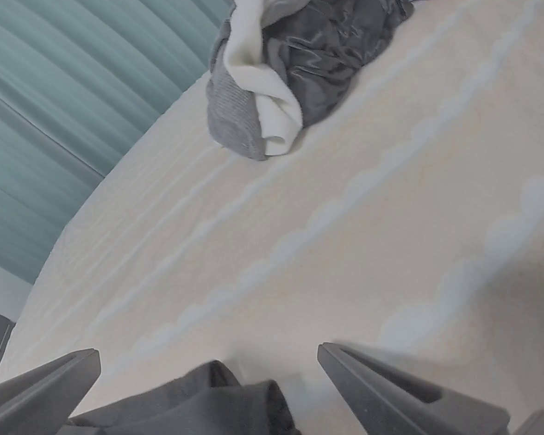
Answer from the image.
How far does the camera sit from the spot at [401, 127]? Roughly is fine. The camera is 16 centimetres from the spot at [401, 127].
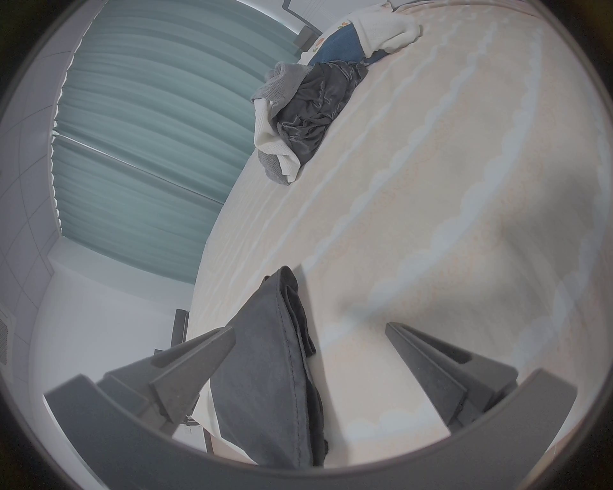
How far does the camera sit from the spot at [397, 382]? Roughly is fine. The camera is 7 centimetres from the spot at [397, 382].
